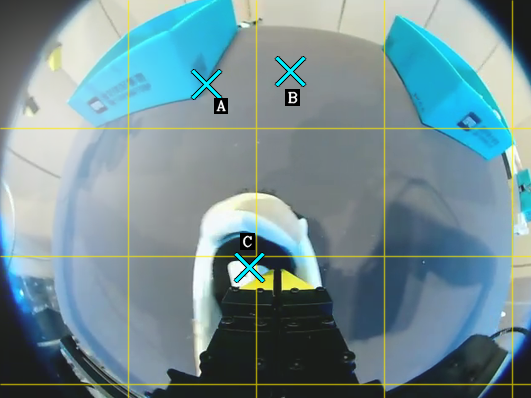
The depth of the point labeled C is 4.2 in.
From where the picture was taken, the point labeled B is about 10.1 in away.
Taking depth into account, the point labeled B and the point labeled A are 6.0 in apart.
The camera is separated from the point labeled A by 10.4 in.
